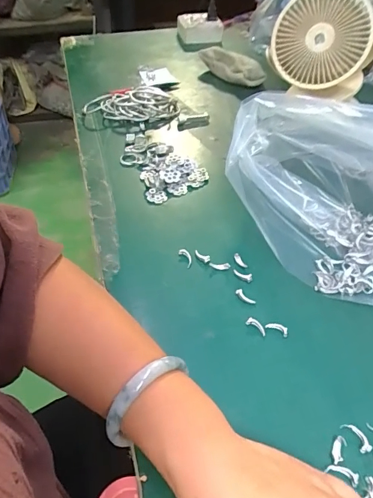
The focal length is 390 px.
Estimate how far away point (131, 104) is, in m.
0.618
